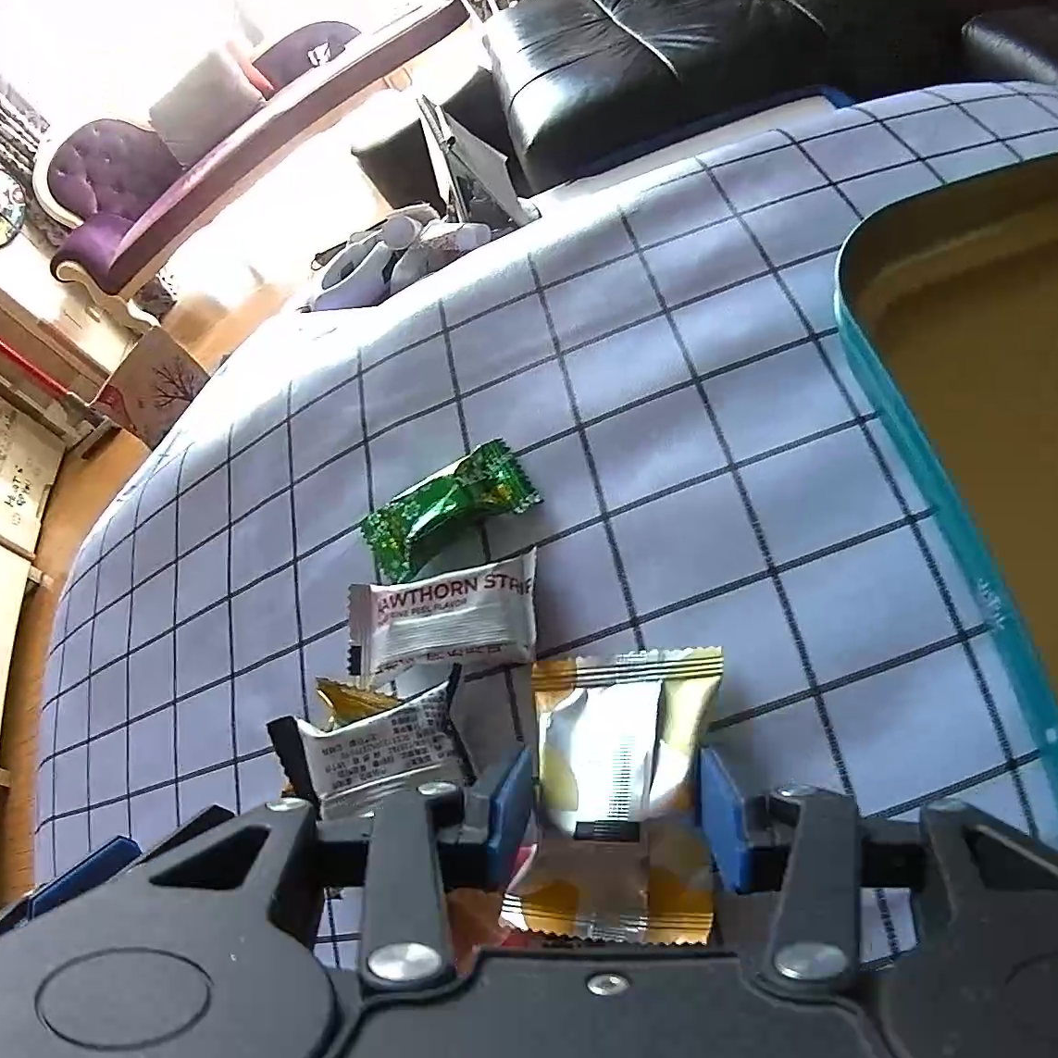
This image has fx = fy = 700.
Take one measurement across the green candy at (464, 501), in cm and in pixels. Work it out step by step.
True span ≈ 5.9 cm
Edge pixels: (373, 556), (522, 467)
Span in the image = √((522 − 373)² + (556 − 467)²) = 174 px
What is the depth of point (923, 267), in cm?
19.0
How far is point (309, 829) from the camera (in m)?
0.08
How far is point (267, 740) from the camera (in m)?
0.23
